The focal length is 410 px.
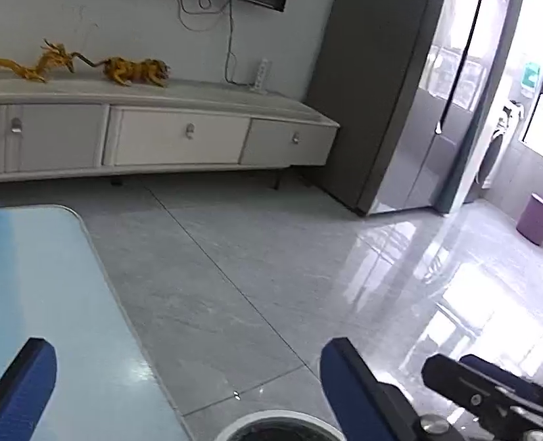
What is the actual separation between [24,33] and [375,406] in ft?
4.906

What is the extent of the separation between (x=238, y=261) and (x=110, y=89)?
722 mm

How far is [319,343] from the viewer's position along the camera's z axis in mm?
1114

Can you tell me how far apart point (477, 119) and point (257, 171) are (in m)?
1.520

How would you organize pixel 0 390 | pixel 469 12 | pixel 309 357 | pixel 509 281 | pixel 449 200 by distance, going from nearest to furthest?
pixel 0 390, pixel 309 357, pixel 469 12, pixel 509 281, pixel 449 200

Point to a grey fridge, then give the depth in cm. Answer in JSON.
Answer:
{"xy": [412, 53], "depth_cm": 168.5}

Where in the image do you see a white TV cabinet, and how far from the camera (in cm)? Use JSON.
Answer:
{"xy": [123, 132], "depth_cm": 128.1}

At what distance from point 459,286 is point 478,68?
1.261m

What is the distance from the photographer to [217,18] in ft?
5.186

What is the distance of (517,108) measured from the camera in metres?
3.172

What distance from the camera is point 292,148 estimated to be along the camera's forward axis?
1866mm

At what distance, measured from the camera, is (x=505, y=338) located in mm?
1515

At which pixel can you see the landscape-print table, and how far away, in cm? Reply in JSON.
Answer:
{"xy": [77, 290], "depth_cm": 35.1}

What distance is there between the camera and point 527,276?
230.6 cm

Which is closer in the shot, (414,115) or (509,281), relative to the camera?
(414,115)

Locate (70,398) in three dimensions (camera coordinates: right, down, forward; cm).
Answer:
(-14.5, 13.5, 25.3)

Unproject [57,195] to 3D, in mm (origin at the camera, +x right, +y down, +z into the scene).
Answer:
(-751, -94, 1285)

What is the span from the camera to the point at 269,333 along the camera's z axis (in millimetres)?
1081

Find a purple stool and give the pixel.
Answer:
(537,217)

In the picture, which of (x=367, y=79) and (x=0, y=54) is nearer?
(x=0, y=54)

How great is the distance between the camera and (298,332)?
1127 millimetres
